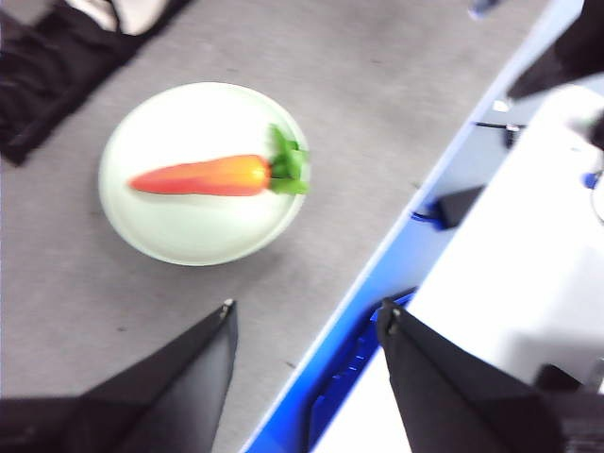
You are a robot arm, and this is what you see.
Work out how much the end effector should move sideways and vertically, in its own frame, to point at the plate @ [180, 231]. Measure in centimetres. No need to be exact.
13 cm left, 8 cm down
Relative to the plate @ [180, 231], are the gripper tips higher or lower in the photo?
lower
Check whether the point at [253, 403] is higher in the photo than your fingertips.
no
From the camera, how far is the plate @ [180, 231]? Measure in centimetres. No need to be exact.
42 cm
